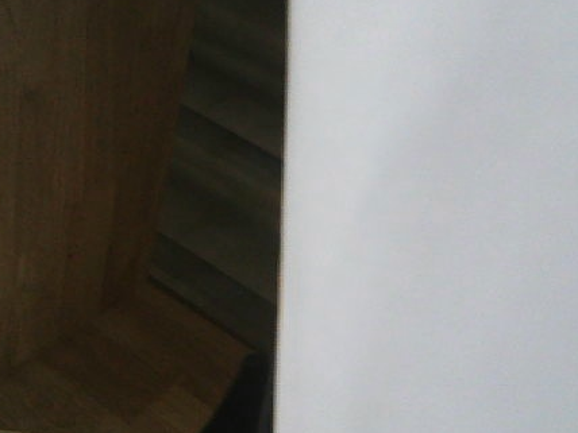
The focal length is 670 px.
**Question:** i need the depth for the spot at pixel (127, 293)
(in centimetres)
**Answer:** It's roughly 80.1 centimetres from the lens.

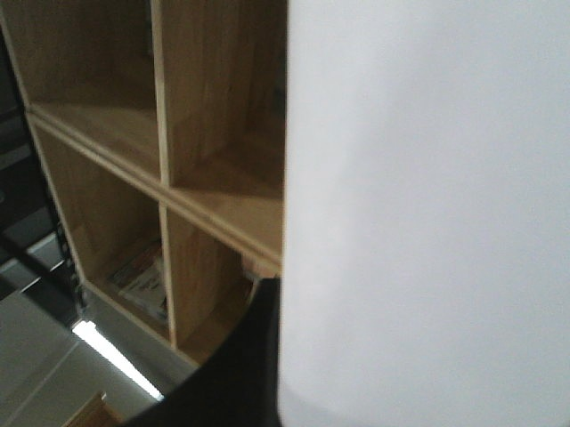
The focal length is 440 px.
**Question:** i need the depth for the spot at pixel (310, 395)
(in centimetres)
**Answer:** It's roughly 7.5 centimetres from the lens.

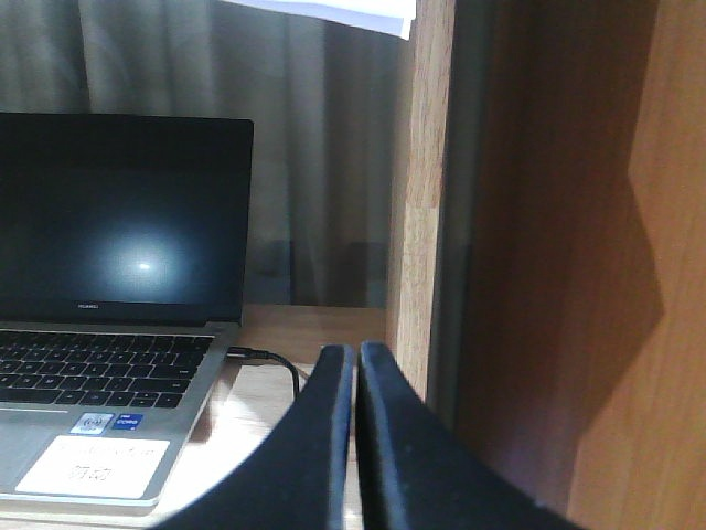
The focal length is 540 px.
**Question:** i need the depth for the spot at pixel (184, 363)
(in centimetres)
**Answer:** It's roughly 46.6 centimetres from the lens.

